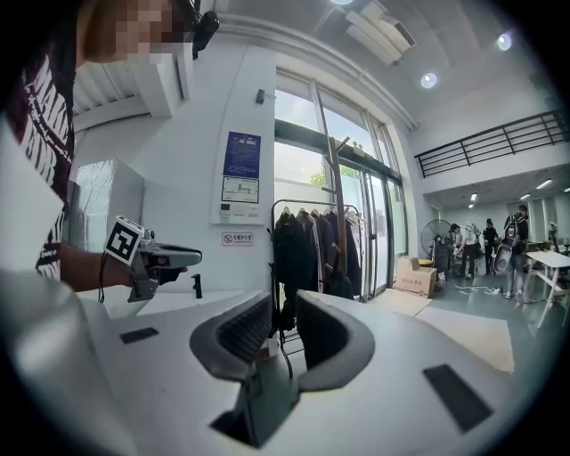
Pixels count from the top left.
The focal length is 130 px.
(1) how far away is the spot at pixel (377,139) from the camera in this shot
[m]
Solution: approximately 2.62 metres
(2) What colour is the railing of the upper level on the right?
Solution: The railing is black.
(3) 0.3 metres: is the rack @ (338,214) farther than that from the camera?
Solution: yes
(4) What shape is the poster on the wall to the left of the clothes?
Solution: The poster is rectangular.
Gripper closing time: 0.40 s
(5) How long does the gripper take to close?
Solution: The gripper takes 0.40 s to close.
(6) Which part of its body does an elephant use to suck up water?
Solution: An elephant uses its trunk to suck up water.
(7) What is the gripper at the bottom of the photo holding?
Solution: Nothing, it's empty.
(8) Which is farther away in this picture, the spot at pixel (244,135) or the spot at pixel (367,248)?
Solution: the spot at pixel (367,248)
